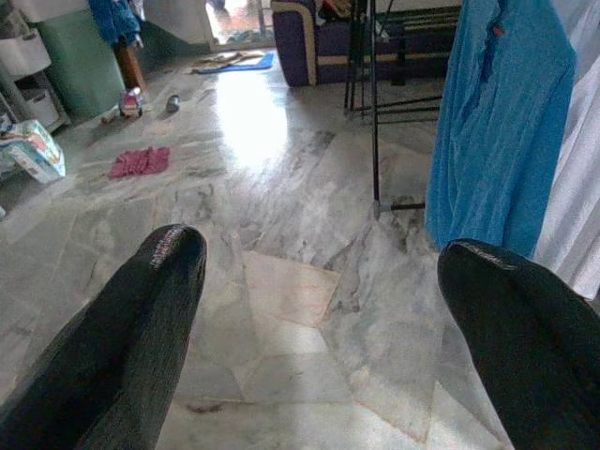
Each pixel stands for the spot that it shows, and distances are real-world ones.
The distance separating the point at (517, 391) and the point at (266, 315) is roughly 39in.
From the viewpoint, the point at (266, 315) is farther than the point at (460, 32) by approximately 10in.
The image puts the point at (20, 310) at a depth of 44in.
